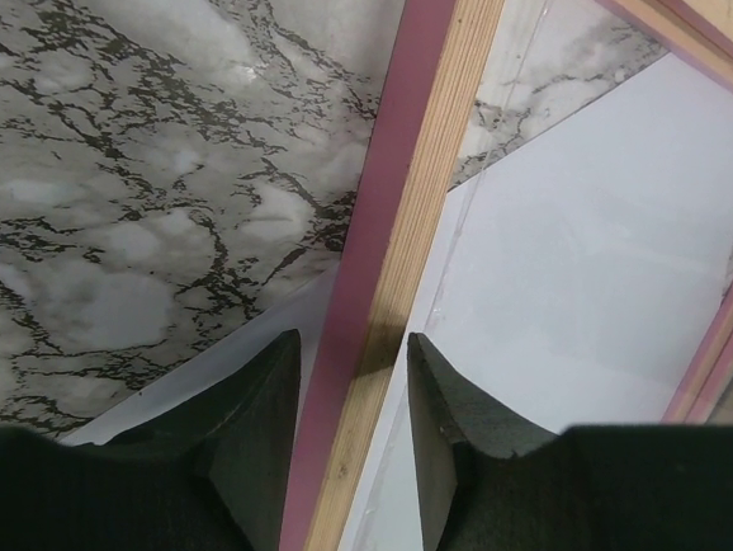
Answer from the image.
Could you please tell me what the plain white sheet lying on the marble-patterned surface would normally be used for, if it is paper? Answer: A plain sheet of paper is normally used for writing, drawing or printing on.
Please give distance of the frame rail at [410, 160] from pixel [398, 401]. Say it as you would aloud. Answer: Ten centimetres.
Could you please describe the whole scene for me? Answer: Two black gripper fingers reach in from the bottom edge, on either side of a long strip with a pinkish-mauve face and a bare wood-grain side. Beneath it are a plain white sheet and a grey and white marble-patterned surface. Parts of similar pink and wooden strips can be seen at the right side of the photo.
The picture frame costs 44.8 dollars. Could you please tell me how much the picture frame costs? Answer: The picture frame costs 44.8 dollars.
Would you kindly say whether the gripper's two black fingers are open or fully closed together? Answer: Open, with a gap between them
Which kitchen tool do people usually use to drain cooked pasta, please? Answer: A colander
